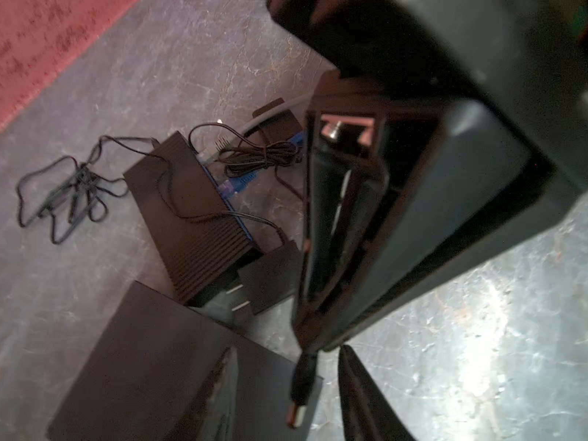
If this photo were converted to a disparity image with closer points shown lighter, which would be darker, the black ribbed switch located at (189, 214) or the black barrel plug located at (300, 386)?

The black ribbed switch.

If I nudge the black ribbed switch located at (189, 214) closer to the black barrel plug located at (300, 386), which way does it travel in the photo, left or right?

Right.

If a waterline drawn on the image rose steadily from its bottom edge, which of the black barrel plug located at (300, 386) or the black ribbed switch located at (189, 214) would it reach last?

The black ribbed switch.

If the rule is 'grab the black power adapter located at (269, 274) unless it is closer to the camera than the black barrel plug located at (300, 386)', should the black power adapter located at (269, 274) be grabbed?

Yes.

Pushing the black ribbed switch located at (189, 214) over toward the black barrel plug located at (300, 386): left or right, camera view?

Right.

